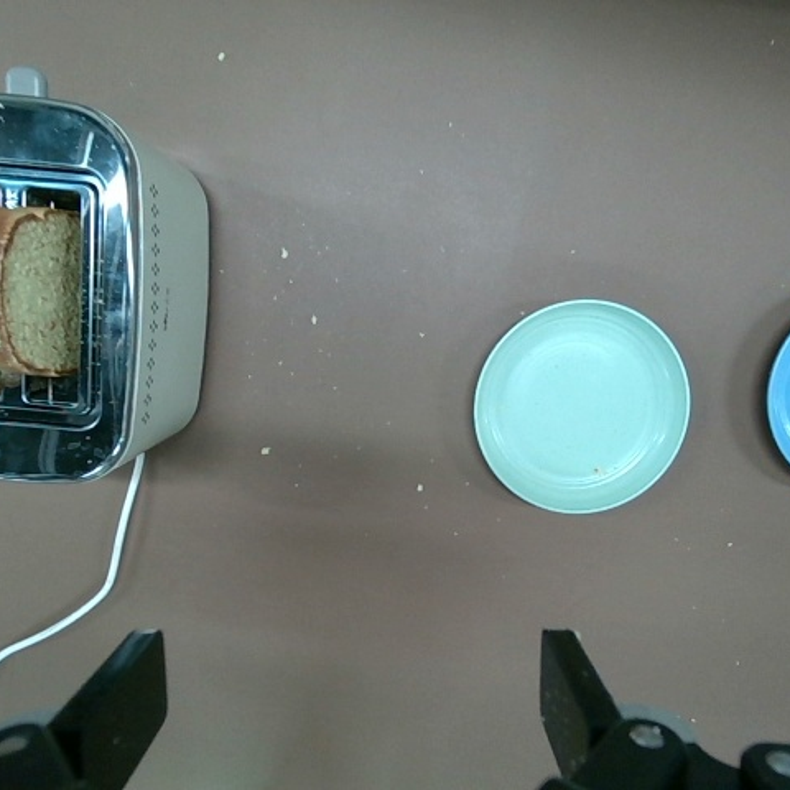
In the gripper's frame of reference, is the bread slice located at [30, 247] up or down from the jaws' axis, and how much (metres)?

up by 0.136

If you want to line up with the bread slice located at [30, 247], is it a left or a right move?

left

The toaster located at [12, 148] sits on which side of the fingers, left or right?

left

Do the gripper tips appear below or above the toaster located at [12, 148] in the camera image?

below

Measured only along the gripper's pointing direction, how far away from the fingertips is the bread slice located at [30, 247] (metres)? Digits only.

0.232

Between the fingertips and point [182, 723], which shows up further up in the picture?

the fingertips

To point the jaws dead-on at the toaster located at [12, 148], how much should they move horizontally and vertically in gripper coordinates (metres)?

left by 0.228 / up by 0.198

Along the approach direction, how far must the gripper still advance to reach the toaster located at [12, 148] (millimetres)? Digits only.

245

